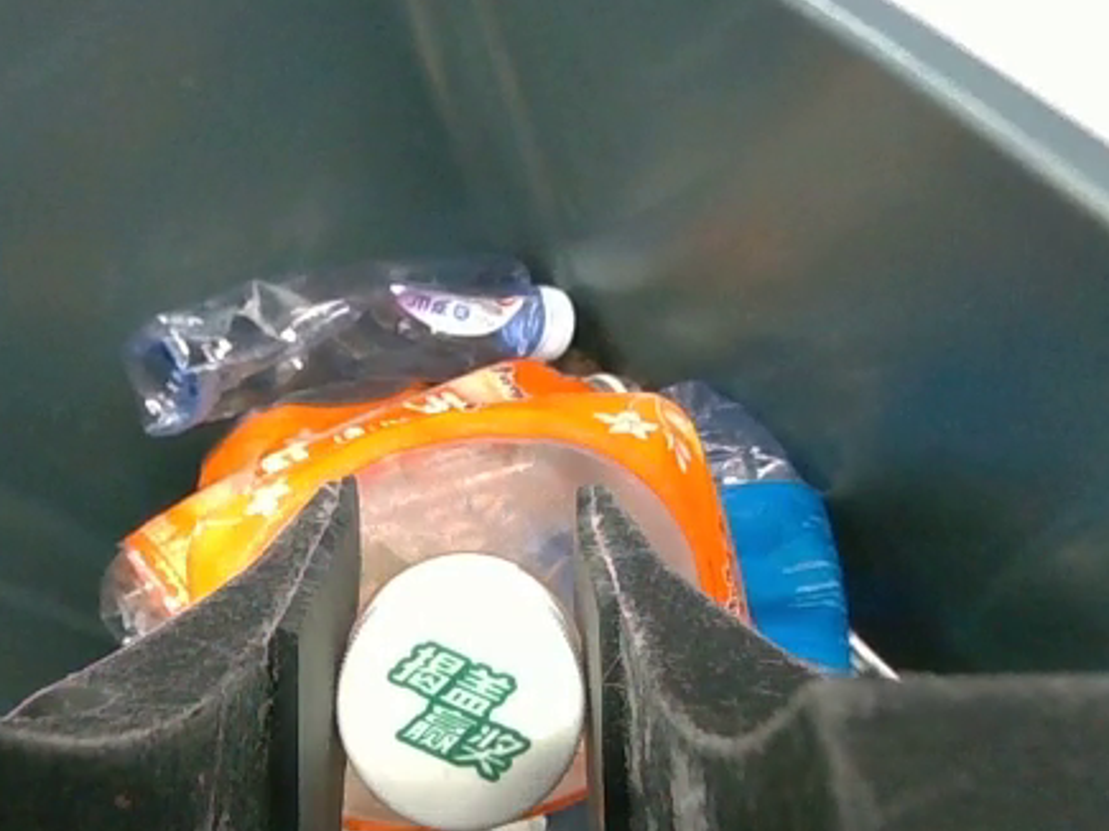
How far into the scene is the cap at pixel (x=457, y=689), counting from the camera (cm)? 11.2
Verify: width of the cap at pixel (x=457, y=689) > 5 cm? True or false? false
